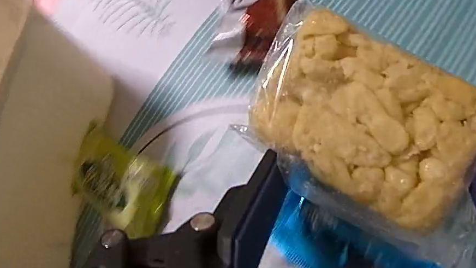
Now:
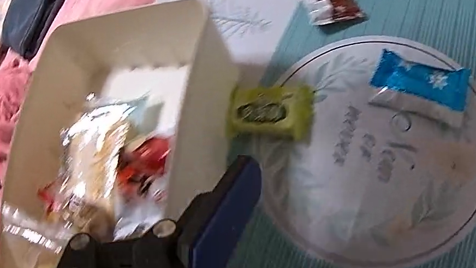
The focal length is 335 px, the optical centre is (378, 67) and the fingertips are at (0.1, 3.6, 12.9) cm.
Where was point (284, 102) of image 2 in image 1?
[126, 184]
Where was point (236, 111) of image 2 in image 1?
[81, 167]
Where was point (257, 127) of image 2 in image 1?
[97, 203]
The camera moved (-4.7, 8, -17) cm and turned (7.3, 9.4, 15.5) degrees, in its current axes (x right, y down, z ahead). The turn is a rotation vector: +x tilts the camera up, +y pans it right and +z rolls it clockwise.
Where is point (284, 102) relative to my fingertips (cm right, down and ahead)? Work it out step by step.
In image 1: (126, 184)
Lens distortion: too large to triangulate
Depth ≈ 26.6 cm
Right of the camera ≈ -7.7 cm
Down from the camera ≈ 2.9 cm
Offset = (right, down, depth) - fingertips = (-7.7, 2.9, 26.6) - (0.1, 3.6, 12.9) = (-7.8, -0.7, 13.7) cm
Would closing now pinch that exact spot? no
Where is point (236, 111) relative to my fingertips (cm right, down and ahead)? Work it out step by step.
In image 1: (81, 167)
Lens distortion: too large to triangulate
Depth ≈ 26.0 cm
Right of the camera ≈ -11.9 cm
Down from the camera ≈ 3.7 cm
Offset = (right, down, depth) - fingertips = (-11.9, 3.7, 26.0) - (0.1, 3.6, 12.9) = (-12.0, 0.1, 13.1) cm
Would closing now pinch that exact spot? no
